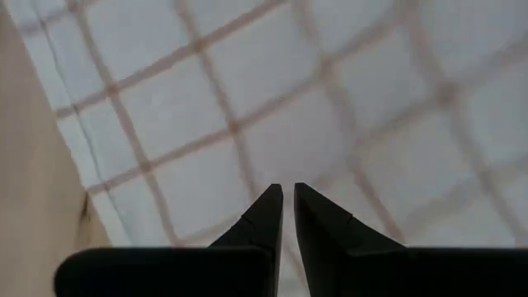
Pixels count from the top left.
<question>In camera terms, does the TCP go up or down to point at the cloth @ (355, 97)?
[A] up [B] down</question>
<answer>A</answer>
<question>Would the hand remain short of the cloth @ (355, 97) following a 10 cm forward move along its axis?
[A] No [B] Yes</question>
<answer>A</answer>
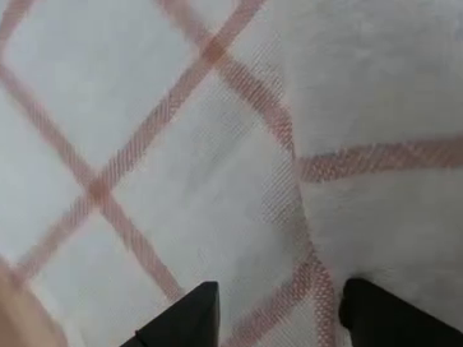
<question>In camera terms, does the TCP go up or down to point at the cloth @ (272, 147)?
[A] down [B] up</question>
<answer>B</answer>
